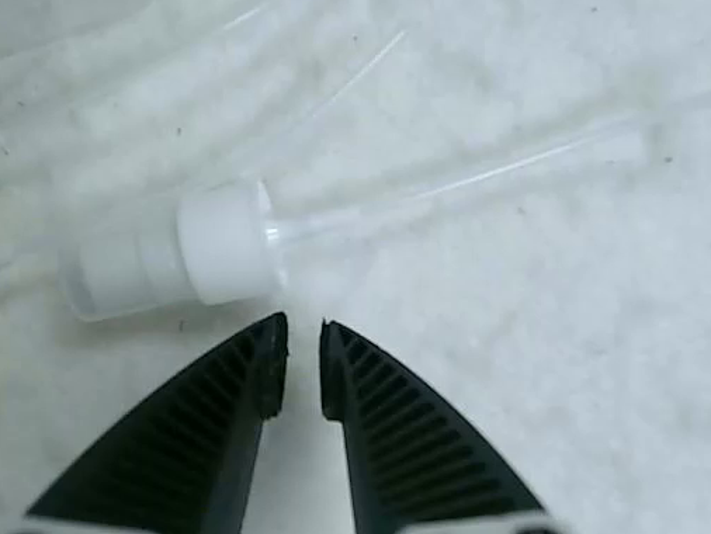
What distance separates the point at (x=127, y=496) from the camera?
That's 9 cm.
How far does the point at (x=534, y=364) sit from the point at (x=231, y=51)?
Best guess: 12 cm.
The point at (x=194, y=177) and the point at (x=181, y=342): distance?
My estimate is 4 cm.
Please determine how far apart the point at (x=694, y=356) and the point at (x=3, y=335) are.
18 cm or so.
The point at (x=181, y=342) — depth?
Roughly 17 cm from the viewpoint.
